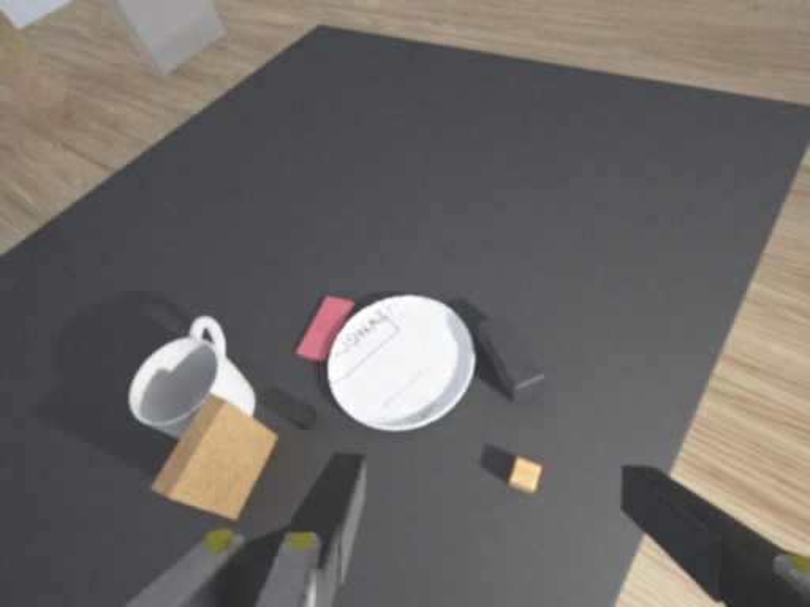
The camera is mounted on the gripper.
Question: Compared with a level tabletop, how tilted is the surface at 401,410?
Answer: about 1 deg

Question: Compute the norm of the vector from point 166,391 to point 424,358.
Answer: about 0.232 m

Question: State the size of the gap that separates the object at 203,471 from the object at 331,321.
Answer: about 0.077 m

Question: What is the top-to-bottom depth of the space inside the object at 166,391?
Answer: about 0.068 m

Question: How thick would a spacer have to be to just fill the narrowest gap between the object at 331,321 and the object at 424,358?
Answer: about 0.008 m

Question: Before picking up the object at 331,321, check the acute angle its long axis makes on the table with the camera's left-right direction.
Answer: about 70 deg

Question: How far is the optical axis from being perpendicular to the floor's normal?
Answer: about 54 deg

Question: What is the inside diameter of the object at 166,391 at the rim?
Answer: about 0.072 m

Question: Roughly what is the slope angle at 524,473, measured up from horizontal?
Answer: about 1 deg

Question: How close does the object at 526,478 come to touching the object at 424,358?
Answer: about 0.063 m

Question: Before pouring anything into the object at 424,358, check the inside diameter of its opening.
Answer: about 0.129 m

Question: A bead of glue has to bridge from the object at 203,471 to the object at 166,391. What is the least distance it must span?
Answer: about 0.013 m

